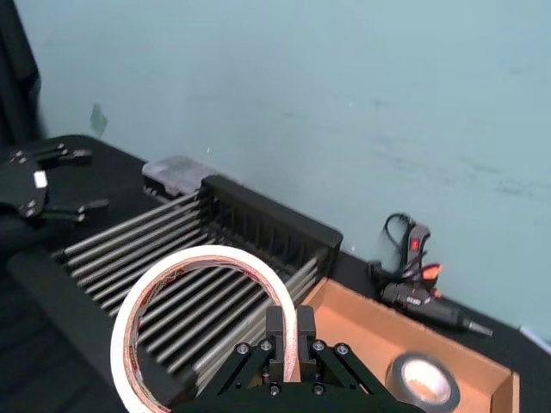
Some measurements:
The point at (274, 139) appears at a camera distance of 20 in.
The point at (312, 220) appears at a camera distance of 16 in.
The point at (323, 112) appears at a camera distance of 18 in.
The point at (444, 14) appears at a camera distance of 13 in.
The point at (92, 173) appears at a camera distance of 26 in.
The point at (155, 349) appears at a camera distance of 13 in.
